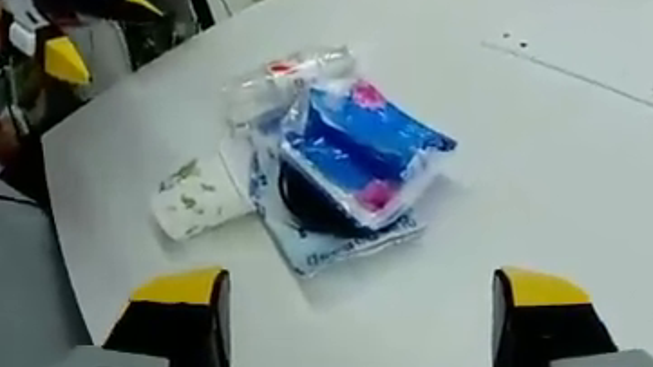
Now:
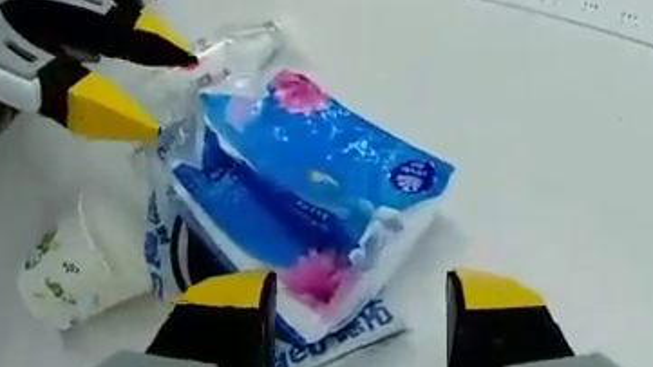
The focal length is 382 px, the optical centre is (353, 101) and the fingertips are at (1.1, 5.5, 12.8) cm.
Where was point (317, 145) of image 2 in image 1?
[381, 125]
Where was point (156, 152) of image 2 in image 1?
[258, 127]
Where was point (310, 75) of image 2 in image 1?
[375, 85]
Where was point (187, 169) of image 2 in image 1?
[293, 134]
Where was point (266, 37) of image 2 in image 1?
[343, 59]
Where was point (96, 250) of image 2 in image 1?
[228, 177]
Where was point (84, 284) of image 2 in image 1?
[214, 199]
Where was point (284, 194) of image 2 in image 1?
[364, 147]
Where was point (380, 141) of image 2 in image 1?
[418, 128]
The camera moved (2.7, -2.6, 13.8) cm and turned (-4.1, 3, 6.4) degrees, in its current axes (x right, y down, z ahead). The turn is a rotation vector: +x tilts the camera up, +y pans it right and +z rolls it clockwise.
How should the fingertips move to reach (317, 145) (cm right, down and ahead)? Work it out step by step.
In image 1: (381, 125)
Lens distortion: small
With the camera's turn undone = (381, 125) rotated by (4.1, -3, -6.4) degrees = (362, 96)
Disparity in y = 96 - 145 = -49 px
Pixels from centre = 96 - 101 = -5 px
Depth = (focal length × move down - pixels from centre × move ahead) / disparity = (382 × (-2.6) - (-5) × 13.8) / (-49) = (-993.2 - (-69)) / (-49) = -924.2 / (-49) = 18.9 cm
Right of the camera = (x - centre x) × depth / focal length = (317 - 353) × 18.9 / 382 = -1.8 cm
Down from the camera = (y - centre y) × depth / focal length = (145 - 101) × 18.9 / 382 = 2.2 cm
Offset = (right, down, depth) - fingertips = (-1.8, 2.2, 18.9) - (1.1, 5.5, 12.8) = (-2.9, -3.3, 6.1) cm
Between the fingers? no
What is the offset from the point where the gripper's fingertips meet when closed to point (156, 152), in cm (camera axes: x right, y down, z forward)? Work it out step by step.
In image 1: (258, 127)
Lens distortion: too large to triangulate
Depth ≈ 26.1 cm
Right of the camera ≈ -14.9 cm
Down from the camera ≈ 3.9 cm
Offset = (right, down, depth) - fingertips = (-14.9, 3.9, 26.1) - (1.1, 5.5, 12.8) = (-16.0, -1.6, 13.3) cm
Between the fingers? no
